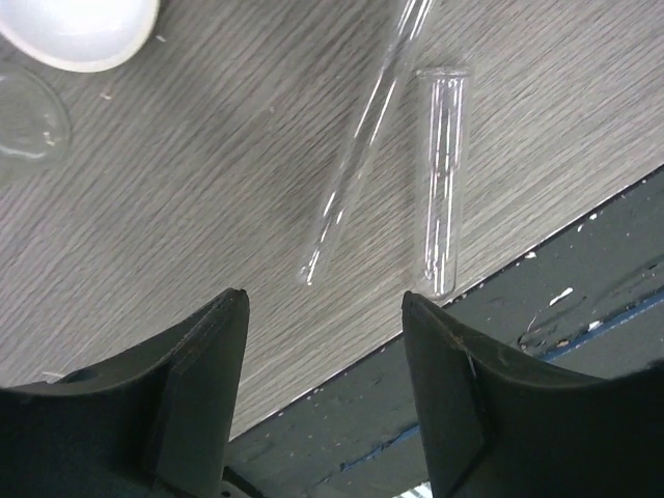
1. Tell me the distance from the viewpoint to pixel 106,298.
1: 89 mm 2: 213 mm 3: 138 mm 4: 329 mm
2
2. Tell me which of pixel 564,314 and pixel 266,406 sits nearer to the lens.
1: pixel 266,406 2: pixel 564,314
2
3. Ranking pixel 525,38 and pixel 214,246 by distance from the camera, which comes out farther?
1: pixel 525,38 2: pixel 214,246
2
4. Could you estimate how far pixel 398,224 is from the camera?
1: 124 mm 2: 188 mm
2
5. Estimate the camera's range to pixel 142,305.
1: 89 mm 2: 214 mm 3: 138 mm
2
